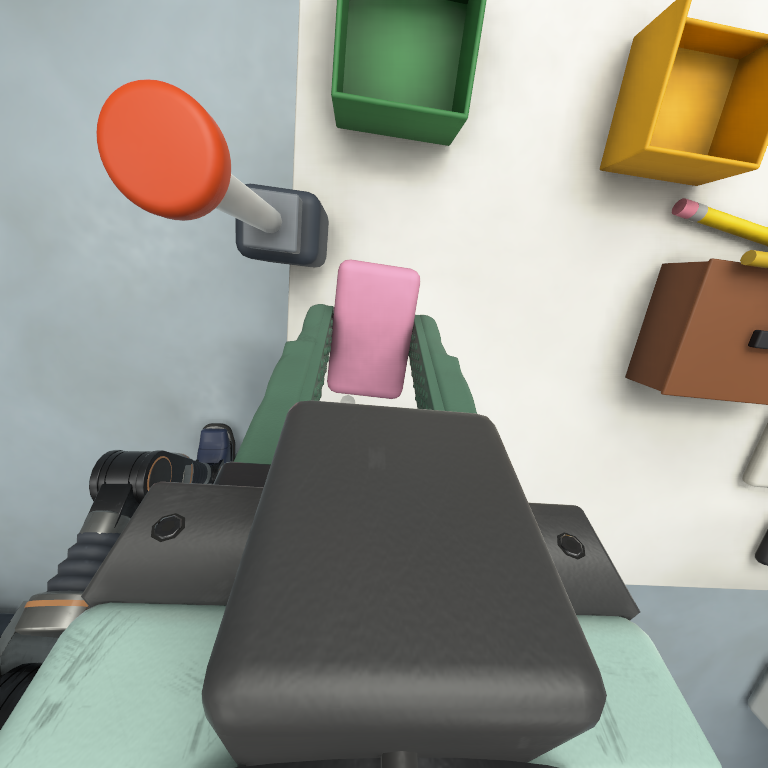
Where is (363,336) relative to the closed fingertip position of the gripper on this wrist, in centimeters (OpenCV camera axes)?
(-0.3, 0.7, -1.4)

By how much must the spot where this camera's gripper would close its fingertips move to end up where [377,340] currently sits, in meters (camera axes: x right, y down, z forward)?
(0.003, 0.009, -0.013)

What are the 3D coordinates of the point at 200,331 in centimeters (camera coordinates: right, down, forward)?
(-55.9, -16.0, 105.5)

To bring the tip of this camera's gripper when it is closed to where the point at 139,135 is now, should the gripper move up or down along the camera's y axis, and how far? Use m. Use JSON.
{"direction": "up", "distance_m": 0.044}

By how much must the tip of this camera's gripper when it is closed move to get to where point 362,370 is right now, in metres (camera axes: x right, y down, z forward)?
(-0.004, 0.022, -0.010)

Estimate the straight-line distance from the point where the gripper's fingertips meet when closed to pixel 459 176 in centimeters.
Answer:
22.9

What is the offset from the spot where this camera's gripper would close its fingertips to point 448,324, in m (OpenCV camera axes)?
(0.071, -0.033, 0.185)

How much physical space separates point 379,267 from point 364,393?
56 mm

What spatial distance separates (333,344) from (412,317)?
0.037m

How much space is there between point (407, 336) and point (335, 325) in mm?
32

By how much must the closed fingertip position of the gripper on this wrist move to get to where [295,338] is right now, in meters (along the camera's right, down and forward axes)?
(-0.083, -0.018, 0.180)

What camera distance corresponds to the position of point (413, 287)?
0.148 meters

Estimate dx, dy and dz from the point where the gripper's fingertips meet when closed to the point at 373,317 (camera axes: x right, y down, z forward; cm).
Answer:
(0.1, -0.1, -1.6)

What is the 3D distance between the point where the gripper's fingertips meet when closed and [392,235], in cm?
19.3

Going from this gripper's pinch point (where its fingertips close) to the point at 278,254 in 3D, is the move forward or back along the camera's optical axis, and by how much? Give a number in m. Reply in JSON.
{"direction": "forward", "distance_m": 0.083}

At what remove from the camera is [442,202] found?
1.044 ft

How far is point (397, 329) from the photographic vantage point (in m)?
0.152

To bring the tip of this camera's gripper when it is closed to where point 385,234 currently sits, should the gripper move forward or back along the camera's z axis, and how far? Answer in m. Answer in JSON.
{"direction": "forward", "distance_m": 0.157}

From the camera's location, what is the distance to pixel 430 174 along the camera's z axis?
31.1cm

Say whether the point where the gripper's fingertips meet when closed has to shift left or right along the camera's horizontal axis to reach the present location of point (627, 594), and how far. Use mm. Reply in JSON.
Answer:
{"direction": "right", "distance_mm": 44}
